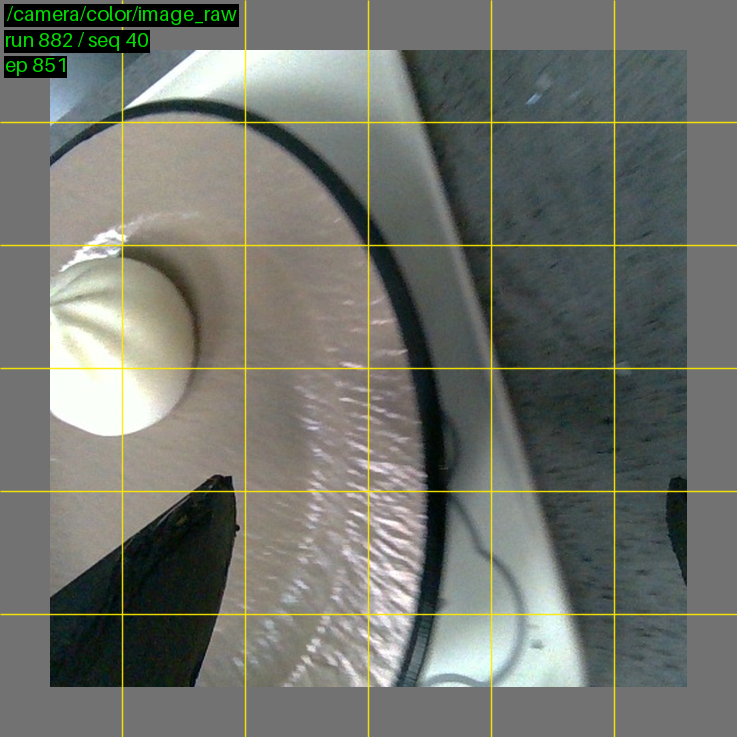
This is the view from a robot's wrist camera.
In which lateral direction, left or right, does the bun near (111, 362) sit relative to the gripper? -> left
